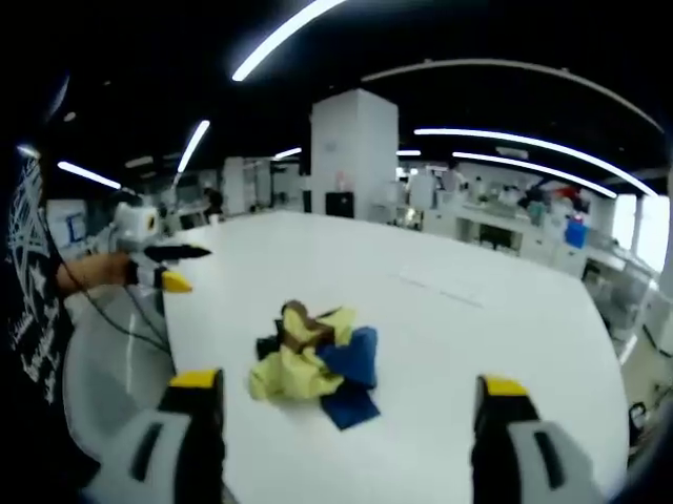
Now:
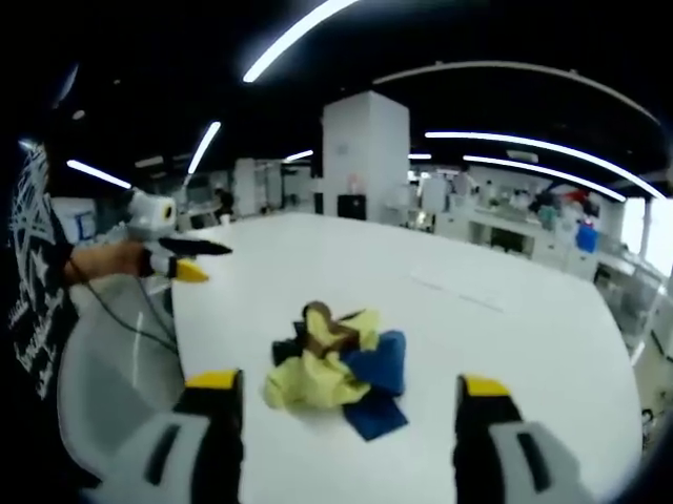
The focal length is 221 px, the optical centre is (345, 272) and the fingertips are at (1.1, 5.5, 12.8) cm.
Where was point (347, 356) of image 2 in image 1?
[323, 351]
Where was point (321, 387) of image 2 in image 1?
[297, 380]
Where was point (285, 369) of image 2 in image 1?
[267, 363]
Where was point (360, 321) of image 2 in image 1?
[336, 318]
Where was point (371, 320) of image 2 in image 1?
[347, 317]
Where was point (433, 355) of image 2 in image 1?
[409, 350]
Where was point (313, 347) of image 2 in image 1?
[290, 342]
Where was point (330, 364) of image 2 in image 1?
[306, 359]
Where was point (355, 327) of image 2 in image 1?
[331, 323]
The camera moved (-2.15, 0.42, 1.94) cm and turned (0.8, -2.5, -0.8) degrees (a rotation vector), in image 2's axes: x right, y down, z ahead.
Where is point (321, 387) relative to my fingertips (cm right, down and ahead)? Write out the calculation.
Same point in image 1: (297, 380)
Lens distortion: too large to triangulate
Depth by eye ~ 21.4 cm
Right of the camera ~ -2.6 cm
Down from the camera ~ 12.4 cm
Offset = (right, down, depth) - fingertips = (-2.6, 12.4, 21.4) - (1.1, 5.5, 12.8) = (-3.7, 6.9, 8.6) cm
If I closed now, would that point be between the fingertips? no
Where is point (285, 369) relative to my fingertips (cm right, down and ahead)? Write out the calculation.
Same point in image 1: (267, 363)
Lens distortion: small
With the camera's turn undone = (267, 363) rotated by (-0.8, 2.5, 0.8) degrees = (276, 364)
Disparity in x = 276 - 285 = -9 px, too small to triangulate
Depth by eye ~ 25.9 cm
Right of the camera ~ -7.7 cm
Down from the camera ~ 12.4 cm
Offset = (right, down, depth) - fingertips = (-7.7, 12.4, 25.9) - (1.1, 5.5, 12.8) = (-8.8, 6.9, 13.1) cm
If I closed now, would that point be between the fingertips? no
